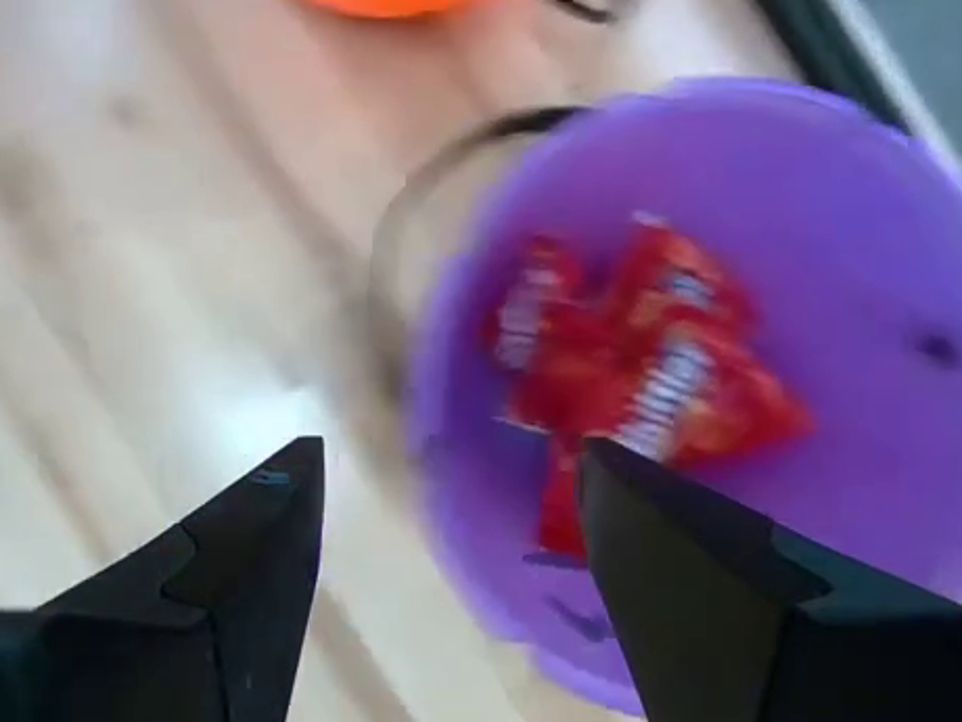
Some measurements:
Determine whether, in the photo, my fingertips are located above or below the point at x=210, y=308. below
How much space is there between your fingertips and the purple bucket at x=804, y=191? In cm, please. approximately 17.5 centimeters
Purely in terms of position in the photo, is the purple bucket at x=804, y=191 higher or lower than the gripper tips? higher
